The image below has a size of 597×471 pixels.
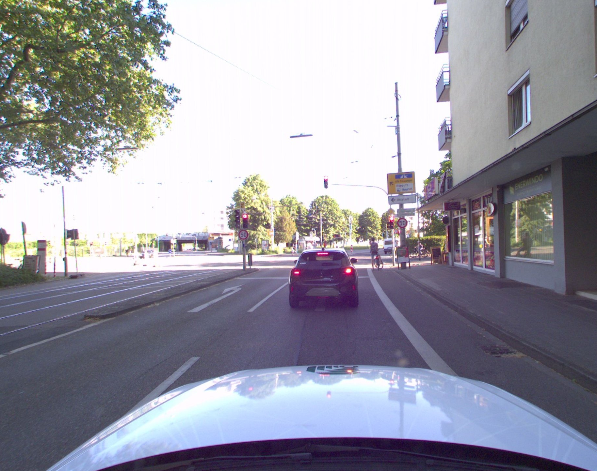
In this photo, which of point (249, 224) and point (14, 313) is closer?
point (14, 313)

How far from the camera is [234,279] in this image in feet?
48.1

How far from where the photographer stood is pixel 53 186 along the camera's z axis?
2286cm

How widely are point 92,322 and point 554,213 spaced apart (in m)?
10.6

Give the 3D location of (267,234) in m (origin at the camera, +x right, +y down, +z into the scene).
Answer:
(-5.12, -0.18, 57.28)

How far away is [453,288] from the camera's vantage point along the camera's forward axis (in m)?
8.77

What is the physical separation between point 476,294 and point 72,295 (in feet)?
41.1

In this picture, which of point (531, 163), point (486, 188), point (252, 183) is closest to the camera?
point (531, 163)

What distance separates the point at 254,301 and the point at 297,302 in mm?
1530

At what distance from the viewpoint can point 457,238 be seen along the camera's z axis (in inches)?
635

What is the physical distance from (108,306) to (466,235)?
13362 mm

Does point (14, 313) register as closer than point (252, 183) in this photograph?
Yes

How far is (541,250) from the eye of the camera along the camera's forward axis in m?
8.88

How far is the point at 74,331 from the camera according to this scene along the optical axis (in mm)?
6089

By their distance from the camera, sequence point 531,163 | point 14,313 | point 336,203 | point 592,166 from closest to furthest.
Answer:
1. point 592,166
2. point 531,163
3. point 14,313
4. point 336,203

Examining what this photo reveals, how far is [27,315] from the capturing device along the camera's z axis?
7942 mm

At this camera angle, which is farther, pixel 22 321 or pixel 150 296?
pixel 150 296

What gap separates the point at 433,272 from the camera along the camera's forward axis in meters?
13.2

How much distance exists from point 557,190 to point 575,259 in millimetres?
1628

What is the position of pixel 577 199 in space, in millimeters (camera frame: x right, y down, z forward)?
(6454, -817, 6743)

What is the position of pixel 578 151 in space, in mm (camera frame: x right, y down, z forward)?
(6157, -1828, 6435)

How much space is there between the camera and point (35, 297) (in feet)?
37.2

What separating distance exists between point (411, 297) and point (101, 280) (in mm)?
15823
